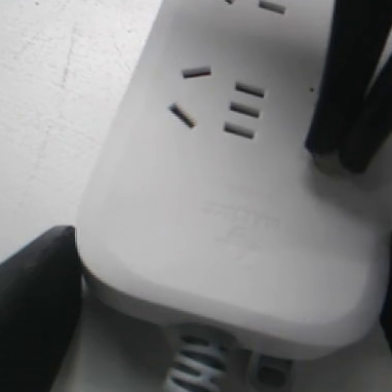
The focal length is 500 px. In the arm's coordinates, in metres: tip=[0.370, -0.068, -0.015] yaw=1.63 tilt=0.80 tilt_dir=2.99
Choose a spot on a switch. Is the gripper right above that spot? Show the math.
Switch: at (325, 165)
Spot straight below the gripper: (236, 288)
Offset right in the image ≈ 0.014 m
Offset up in the image ≈ 0.022 m
Image right, in the arm's axes = (cos(yaw), sin(yaw)) = (cos(1.63), sin(1.63)) = (-0.059, 0.998)
Image up, in the arm's axes = (-sin(yaw), cos(yaw)) = (-0.998, -0.059)
Move = offset right × image right + offset up × image up = 0.014 × (-0.059, 0.998) + 0.022 × (-0.998, -0.059) = (-0.023, 0.013) m
New position = tip + move = (0.370, -0.068) + (-0.023, 0.013) = (0.347, -0.055) m
Length of the move = √((-0.023)² + 0.013²) = 0.026 m
Lined up (within 0.02 m)? 0.026 ≥ 0.02, so no
